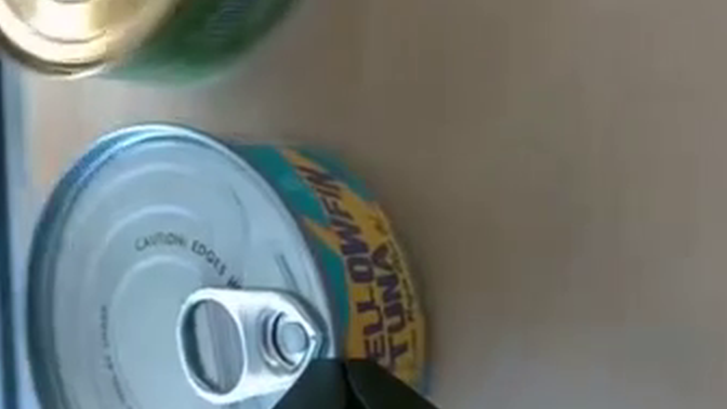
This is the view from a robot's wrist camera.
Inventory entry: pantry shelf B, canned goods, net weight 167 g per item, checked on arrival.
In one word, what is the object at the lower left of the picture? Can
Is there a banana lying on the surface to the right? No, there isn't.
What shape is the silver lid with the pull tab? The lid is round.
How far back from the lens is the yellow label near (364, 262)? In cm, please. 12.4 centimeters
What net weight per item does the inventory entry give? 167 g
